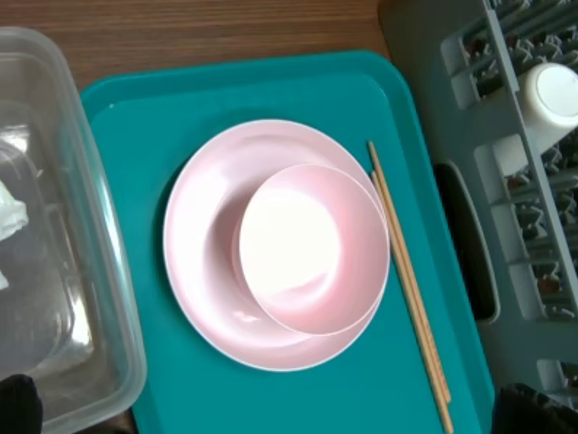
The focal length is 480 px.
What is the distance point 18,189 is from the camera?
0.294 m

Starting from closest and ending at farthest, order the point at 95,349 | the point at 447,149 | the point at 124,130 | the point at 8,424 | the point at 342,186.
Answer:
the point at 8,424 < the point at 95,349 < the point at 124,130 < the point at 342,186 < the point at 447,149

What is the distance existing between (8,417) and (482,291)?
42.4 cm

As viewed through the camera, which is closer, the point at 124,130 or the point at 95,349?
the point at 95,349

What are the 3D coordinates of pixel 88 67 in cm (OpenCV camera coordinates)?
(-14.2, -10.5, 33.2)

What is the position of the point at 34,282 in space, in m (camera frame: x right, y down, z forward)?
(-0.160, 0.041, 0.289)

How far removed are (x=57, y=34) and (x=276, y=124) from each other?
0.167m

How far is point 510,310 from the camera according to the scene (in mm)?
419

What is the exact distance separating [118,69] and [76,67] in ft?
0.095

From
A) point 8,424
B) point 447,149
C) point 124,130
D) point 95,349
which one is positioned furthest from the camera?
point 447,149

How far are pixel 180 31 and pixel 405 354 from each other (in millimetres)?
323

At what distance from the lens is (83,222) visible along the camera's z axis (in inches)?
9.93

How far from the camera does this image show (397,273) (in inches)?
16.46

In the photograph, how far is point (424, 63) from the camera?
43.5 centimetres

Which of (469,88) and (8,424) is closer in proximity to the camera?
(8,424)

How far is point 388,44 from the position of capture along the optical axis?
0.460m

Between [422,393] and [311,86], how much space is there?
281 mm

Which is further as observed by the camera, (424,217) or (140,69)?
(424,217)

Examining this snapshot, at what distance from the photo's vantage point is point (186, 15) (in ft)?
1.227

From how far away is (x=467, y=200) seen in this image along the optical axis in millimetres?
429

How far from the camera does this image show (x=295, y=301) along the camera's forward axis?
1.178 feet

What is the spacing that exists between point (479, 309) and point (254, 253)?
0.229m

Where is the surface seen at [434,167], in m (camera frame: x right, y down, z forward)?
(0.134, -0.046, 0.449)
